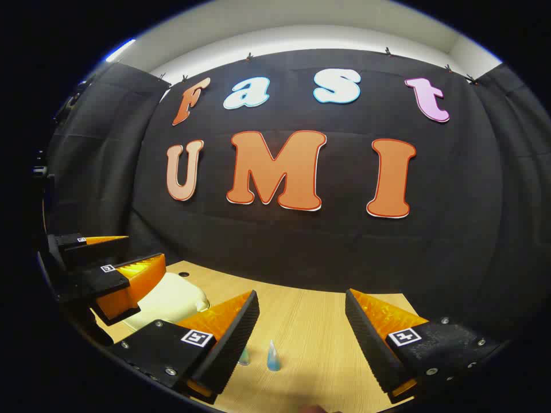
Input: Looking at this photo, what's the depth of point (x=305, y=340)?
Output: 37.4 cm.
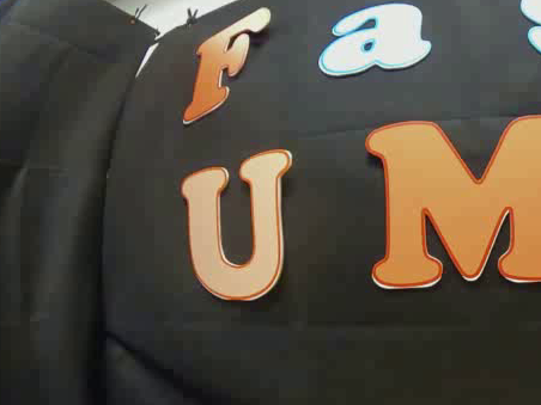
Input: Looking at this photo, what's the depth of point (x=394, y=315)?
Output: 63.3 cm.
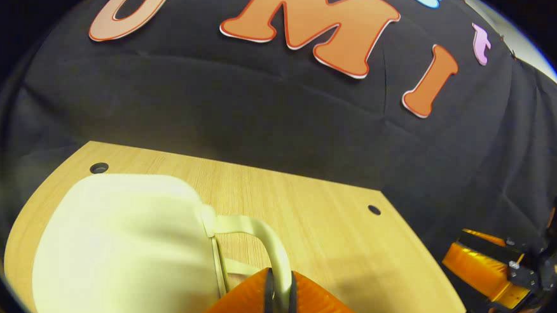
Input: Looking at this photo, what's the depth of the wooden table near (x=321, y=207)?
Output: 58.6 cm.
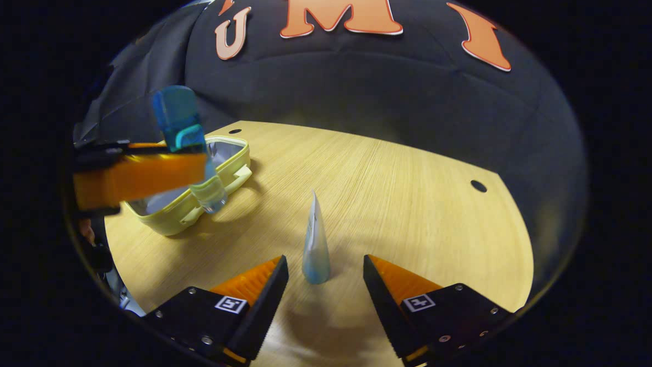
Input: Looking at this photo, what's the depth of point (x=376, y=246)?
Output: 22.9 cm.
